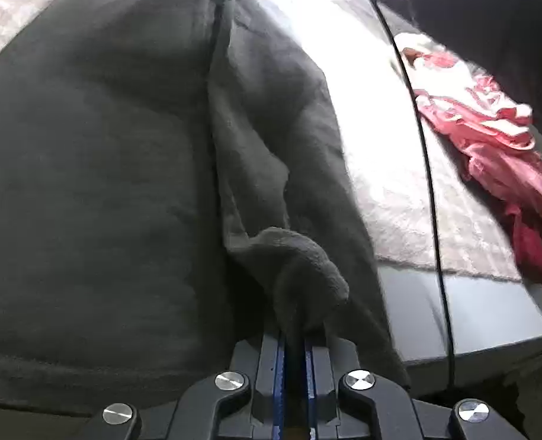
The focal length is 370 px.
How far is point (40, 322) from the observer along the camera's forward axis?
0.330 ft

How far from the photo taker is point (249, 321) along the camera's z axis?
141mm

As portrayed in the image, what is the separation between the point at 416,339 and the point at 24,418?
19.3cm

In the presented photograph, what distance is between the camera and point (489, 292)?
25.9 cm

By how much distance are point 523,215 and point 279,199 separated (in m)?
0.33

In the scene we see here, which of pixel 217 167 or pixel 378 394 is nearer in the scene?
pixel 378 394

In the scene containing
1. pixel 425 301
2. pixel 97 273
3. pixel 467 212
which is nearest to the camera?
pixel 97 273

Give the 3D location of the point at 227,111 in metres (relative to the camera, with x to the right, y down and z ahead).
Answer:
(-0.024, -0.059, 0.191)

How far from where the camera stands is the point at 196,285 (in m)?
0.14

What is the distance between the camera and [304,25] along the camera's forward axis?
0.39 metres

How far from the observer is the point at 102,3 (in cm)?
21.4

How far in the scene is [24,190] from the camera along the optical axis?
120 millimetres

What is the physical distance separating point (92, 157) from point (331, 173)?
4.73 inches

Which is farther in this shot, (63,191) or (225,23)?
(225,23)

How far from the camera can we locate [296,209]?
18.0 centimetres

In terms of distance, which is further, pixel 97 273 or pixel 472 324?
pixel 472 324

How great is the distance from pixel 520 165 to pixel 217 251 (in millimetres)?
374

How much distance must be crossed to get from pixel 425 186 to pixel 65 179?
27.6 centimetres

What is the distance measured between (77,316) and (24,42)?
0.543ft

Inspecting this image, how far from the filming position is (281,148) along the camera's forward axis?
7.86 inches

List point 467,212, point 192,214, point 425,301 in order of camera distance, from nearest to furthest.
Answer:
1. point 192,214
2. point 425,301
3. point 467,212

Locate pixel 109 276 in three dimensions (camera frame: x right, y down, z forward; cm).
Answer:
(-5.9, 2.1, 12.2)

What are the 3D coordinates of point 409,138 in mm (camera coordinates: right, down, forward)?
(139, -81, 340)
